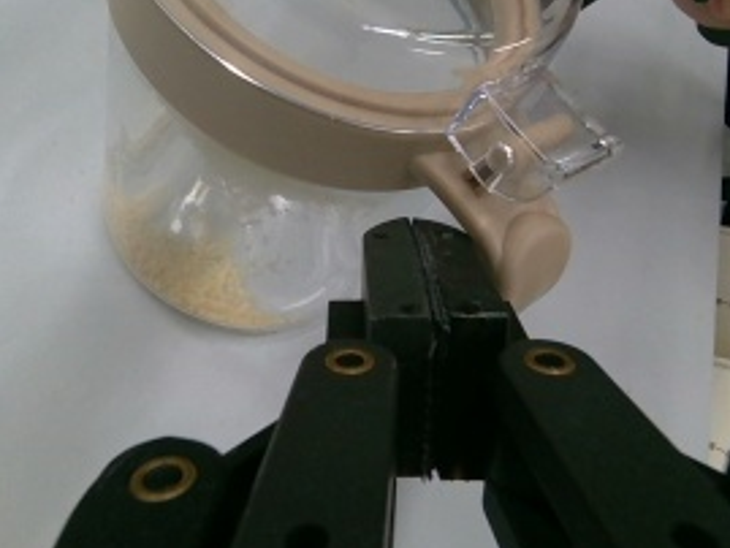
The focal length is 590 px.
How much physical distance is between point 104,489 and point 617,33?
1.070ft

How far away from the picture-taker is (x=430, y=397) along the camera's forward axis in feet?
0.273

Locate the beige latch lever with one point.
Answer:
[522, 245]

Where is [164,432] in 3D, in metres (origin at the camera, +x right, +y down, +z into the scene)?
(-0.050, 0.039, 0.145)

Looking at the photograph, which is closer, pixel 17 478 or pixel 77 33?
pixel 17 478

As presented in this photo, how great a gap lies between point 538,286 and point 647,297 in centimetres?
15.3

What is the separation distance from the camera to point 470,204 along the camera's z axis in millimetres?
96

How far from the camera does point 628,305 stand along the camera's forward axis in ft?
0.743

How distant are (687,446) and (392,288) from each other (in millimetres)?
174

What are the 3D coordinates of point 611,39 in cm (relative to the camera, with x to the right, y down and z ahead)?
(12.6, -12.0, 30.0)

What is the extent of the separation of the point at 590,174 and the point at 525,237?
17.2 cm

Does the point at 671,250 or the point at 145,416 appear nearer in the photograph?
the point at 145,416

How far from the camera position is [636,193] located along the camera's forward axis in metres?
0.256

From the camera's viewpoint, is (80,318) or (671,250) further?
(671,250)

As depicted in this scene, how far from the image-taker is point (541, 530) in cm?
7.0

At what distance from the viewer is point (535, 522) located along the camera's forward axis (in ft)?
0.233

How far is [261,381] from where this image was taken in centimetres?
16.0

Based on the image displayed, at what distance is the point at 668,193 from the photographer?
0.868ft
